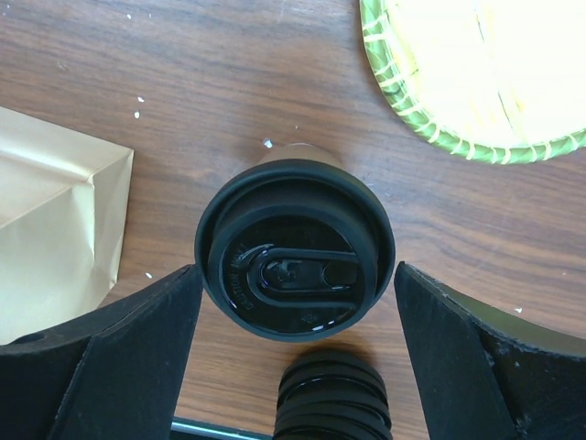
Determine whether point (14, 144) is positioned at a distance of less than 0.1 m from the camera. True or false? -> false
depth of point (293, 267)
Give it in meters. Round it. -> 0.14 m
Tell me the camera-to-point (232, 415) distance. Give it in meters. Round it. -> 0.35 m
